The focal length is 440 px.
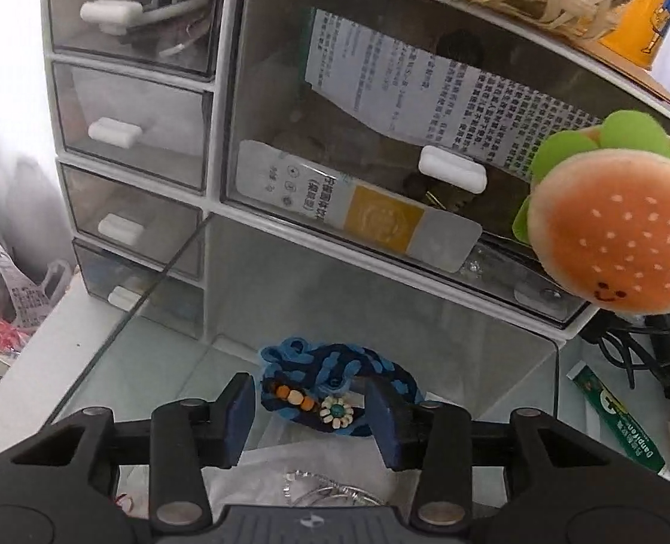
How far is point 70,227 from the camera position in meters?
0.187

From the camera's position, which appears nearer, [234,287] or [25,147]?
[234,287]

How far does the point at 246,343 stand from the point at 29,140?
362 mm

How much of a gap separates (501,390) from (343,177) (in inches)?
4.81

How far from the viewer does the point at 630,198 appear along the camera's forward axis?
8.3cm

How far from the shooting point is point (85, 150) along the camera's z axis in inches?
6.00

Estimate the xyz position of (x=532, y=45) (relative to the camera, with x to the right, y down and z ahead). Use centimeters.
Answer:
(5.0, -5.6, 9.3)

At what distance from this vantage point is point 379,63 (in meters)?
0.113

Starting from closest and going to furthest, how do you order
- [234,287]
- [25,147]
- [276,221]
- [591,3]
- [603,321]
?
1. [591,3]
2. [276,221]
3. [234,287]
4. [603,321]
5. [25,147]

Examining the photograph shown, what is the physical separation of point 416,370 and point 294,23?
153 mm

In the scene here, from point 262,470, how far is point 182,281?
89mm

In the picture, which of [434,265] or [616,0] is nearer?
[616,0]

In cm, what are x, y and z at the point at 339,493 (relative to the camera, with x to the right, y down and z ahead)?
(0.2, 8.3, 15.2)

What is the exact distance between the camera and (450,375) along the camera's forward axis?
194 mm

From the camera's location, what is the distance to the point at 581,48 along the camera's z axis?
93 mm

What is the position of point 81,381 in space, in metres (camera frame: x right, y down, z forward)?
(-0.124, 0.054, 0.189)

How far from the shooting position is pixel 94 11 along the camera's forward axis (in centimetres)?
10.2

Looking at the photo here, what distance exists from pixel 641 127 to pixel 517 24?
1.51 inches

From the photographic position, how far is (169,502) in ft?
0.179

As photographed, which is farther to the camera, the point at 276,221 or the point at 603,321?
the point at 603,321

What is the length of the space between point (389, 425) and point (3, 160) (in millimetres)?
532

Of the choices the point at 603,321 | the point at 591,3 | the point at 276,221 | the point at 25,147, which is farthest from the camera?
the point at 25,147

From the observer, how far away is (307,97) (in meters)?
0.127
